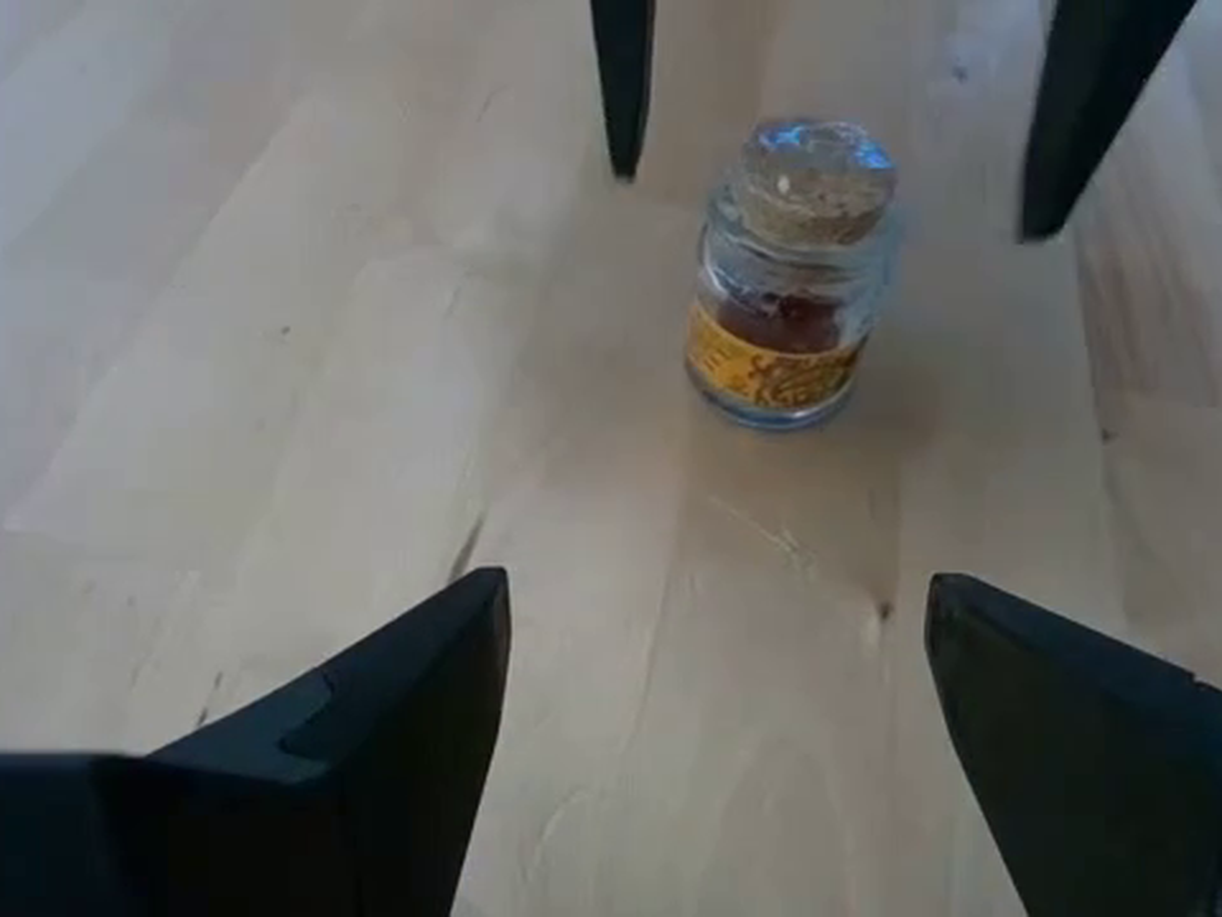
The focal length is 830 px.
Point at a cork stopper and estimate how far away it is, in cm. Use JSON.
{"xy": [810, 182], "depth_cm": 15.3}
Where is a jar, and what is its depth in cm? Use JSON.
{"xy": [795, 238], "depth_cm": 15.2}
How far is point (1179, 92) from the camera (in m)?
0.27
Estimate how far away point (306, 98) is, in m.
0.26
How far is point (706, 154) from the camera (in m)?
0.25
